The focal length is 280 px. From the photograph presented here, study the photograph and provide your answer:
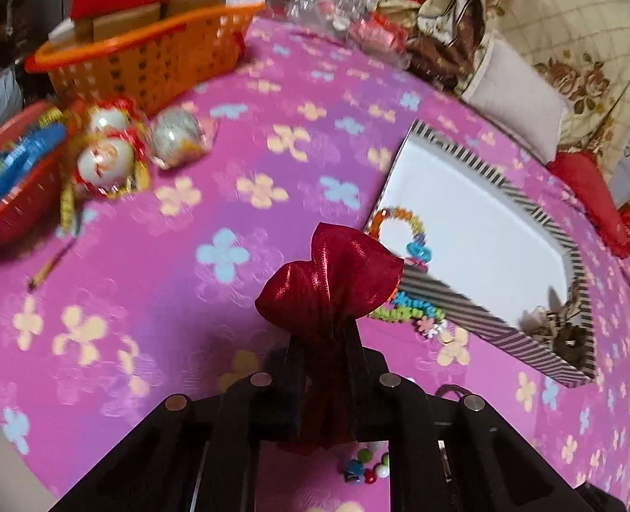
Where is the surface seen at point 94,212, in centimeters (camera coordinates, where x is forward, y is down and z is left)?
(18.1, -3.9, 19.1)

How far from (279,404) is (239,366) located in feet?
0.313

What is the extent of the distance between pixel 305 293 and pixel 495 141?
59.7 centimetres

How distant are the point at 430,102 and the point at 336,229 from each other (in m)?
0.519

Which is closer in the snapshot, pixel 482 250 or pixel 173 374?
pixel 173 374

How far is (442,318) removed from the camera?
19.6 centimetres

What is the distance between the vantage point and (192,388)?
0.462 ft

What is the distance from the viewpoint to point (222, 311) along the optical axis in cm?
17.1

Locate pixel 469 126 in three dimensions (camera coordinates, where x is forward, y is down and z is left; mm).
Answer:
(469, -274, -321)

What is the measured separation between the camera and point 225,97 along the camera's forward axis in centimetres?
30.5

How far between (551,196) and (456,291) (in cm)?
49.5

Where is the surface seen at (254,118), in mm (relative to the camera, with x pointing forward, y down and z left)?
(288, -159, 70)

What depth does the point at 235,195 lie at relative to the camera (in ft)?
0.732

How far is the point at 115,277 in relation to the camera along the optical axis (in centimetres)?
16.1

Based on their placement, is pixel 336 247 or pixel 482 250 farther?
pixel 482 250

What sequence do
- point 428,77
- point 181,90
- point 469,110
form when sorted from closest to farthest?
point 181,90 < point 469,110 < point 428,77

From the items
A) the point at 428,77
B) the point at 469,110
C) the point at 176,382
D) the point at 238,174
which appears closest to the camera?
the point at 176,382

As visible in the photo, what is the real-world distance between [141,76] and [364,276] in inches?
11.42

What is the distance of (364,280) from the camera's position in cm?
11.4

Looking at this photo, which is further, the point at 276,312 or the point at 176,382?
the point at 176,382

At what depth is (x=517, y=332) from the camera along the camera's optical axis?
17.4cm

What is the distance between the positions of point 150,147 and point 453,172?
35.2 centimetres

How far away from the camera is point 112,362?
0.435 feet
